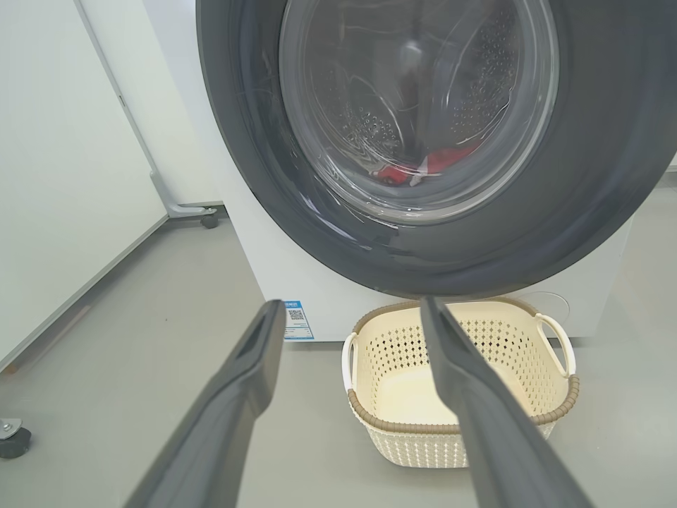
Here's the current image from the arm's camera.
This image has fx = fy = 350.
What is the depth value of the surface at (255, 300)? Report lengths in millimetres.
883
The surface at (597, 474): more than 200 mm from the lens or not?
Yep.
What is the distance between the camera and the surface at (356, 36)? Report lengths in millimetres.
437
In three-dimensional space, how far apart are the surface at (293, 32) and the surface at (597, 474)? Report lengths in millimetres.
685
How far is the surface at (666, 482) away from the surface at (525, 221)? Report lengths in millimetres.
384
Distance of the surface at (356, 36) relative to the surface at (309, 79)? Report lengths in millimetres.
77
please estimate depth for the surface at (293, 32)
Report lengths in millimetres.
422
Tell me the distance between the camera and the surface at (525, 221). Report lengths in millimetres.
423
